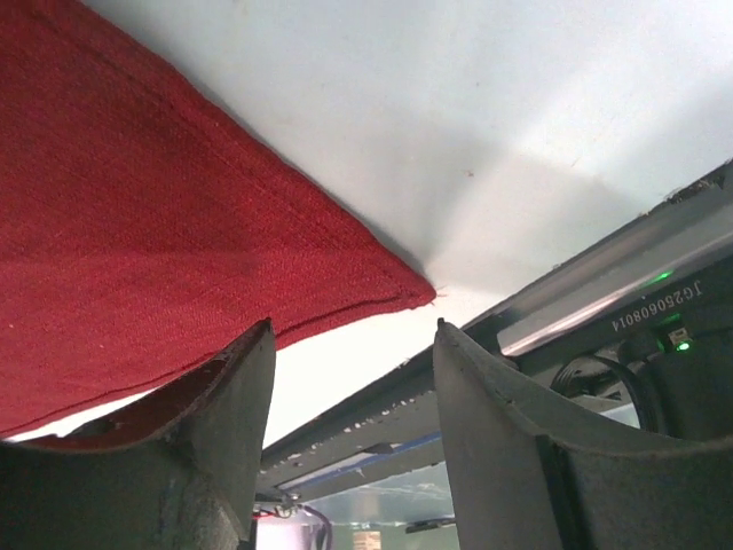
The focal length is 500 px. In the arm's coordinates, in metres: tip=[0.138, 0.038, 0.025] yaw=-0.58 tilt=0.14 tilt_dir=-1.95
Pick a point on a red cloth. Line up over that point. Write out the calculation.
Red cloth: pixel (96, 229)
Going straight down, the gripper lands at: (352, 283)
Offset right in the image ≈ -0.068 m
Offset up in the image ≈ 0.032 m
Image right, in the arm's axes = (cos(yaw), sin(yaw)) = (cos(-0.58), sin(-0.58)) = (0.836, -0.548)
Image up, in the arm's axes = (-sin(yaw), cos(yaw)) = (0.548, 0.836)
Move = offset right * image right + offset up * image up = -0.068 * (0.836, -0.548) + 0.032 * (0.548, 0.836) = (-0.039, 0.064) m
Goal = tip + move = (0.138, 0.038) + (-0.039, 0.064) = (0.099, 0.102) m
Length of the move = sqrt((-0.039)^2 + 0.064^2) = 0.075 m
Lined up before moving (within 0.02 m)? 0.075 >= 0.02, so no
